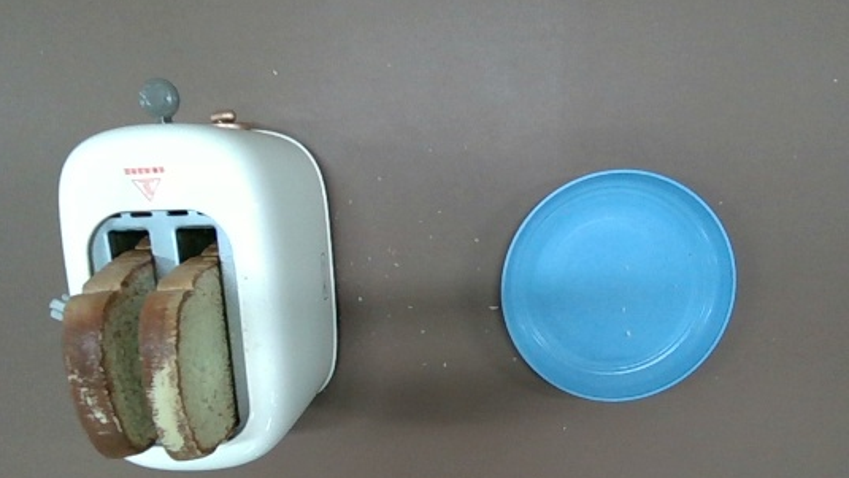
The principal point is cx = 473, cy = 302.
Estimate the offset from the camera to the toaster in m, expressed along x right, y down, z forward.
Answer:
(-0.146, -0.070, 0.362)
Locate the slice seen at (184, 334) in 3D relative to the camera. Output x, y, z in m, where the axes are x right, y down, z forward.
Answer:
(-0.153, 0.017, 0.326)
